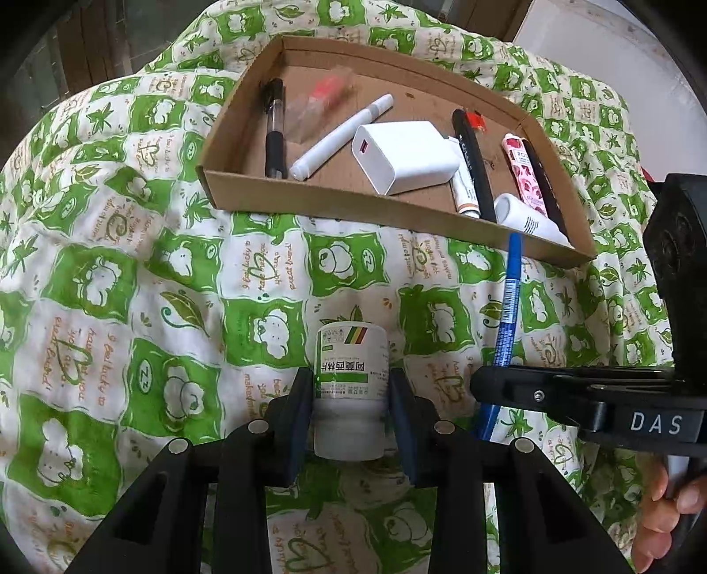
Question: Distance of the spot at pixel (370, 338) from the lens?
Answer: ~111 mm

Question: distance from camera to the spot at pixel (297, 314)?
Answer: ~138 mm

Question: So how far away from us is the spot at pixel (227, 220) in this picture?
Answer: ~148 mm

